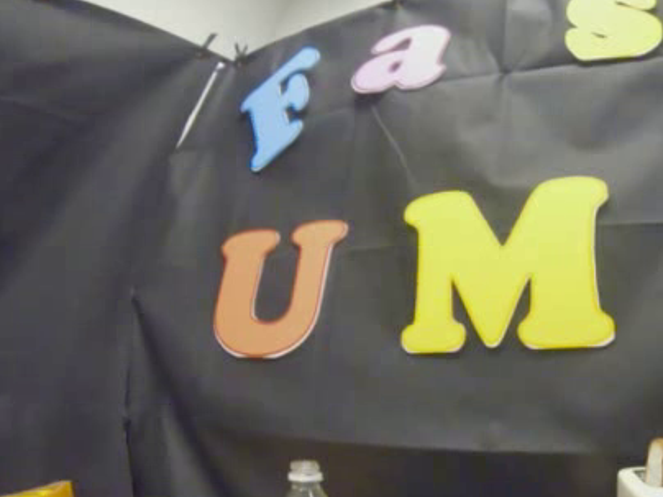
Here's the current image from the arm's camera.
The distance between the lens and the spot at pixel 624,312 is 0.689 meters.
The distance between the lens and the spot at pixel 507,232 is 0.858 meters.
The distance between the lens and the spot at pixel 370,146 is 1.120 meters.
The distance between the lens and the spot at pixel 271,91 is 1.439 meters.
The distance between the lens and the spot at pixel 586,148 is 0.838 meters.
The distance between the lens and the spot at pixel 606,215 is 0.760 meters.
